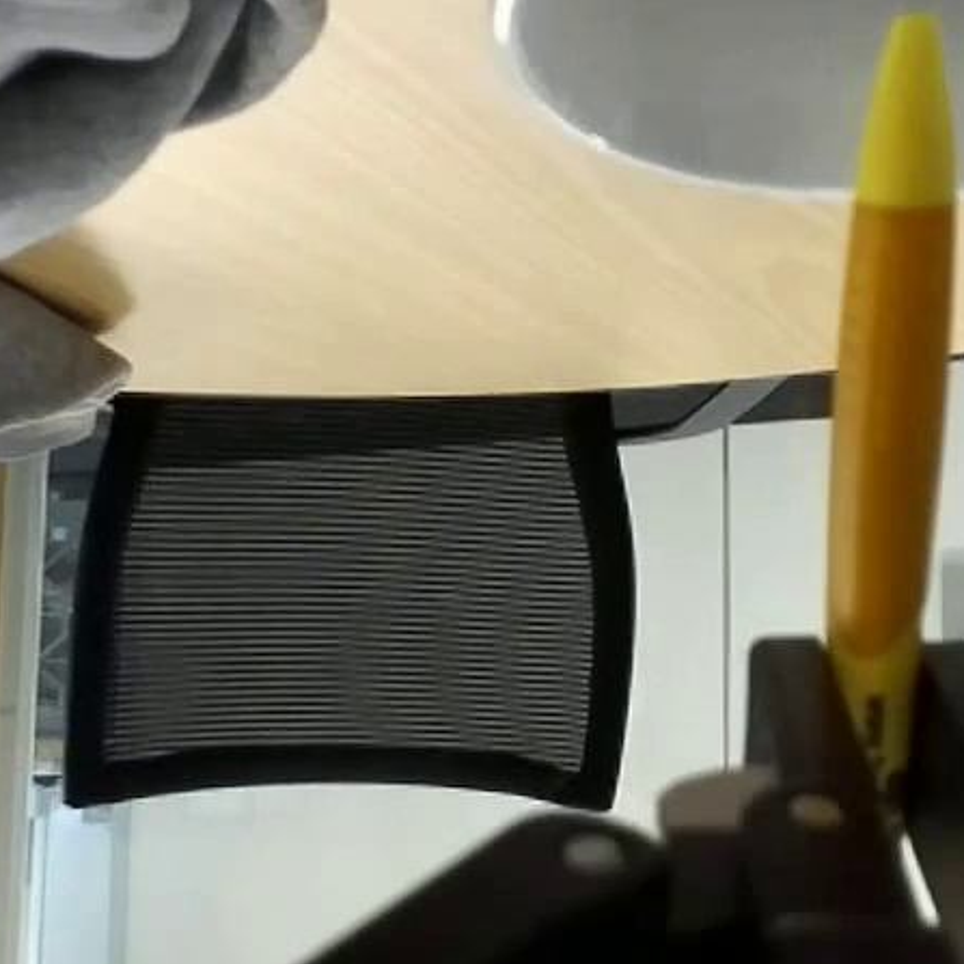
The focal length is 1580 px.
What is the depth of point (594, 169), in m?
0.456
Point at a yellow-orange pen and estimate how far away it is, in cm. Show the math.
Location: (889, 372)
Endpoints: (834, 398), (945, 407)
Apparent span = √((945 − 834)² + (407 − 398)²) = 111 px
Real span ≈ 1.1 cm
Distance = focal length × real span ÷ apparent span = 1580 × 1.1 ÷ 111 = 15.7 cm
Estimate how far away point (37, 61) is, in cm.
25.0
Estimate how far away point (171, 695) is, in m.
1.300
